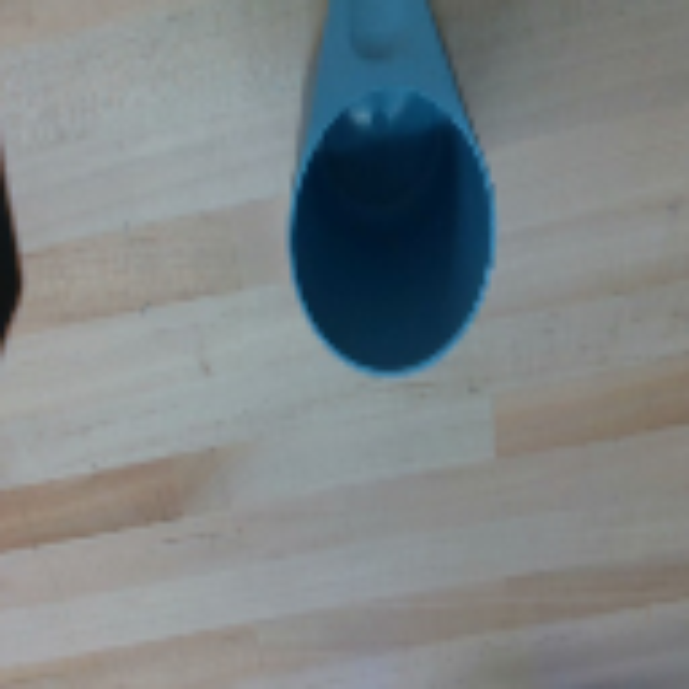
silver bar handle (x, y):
no silver bar handle in this image
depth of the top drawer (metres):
top drawer not visible
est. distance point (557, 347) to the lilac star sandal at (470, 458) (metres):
not in view
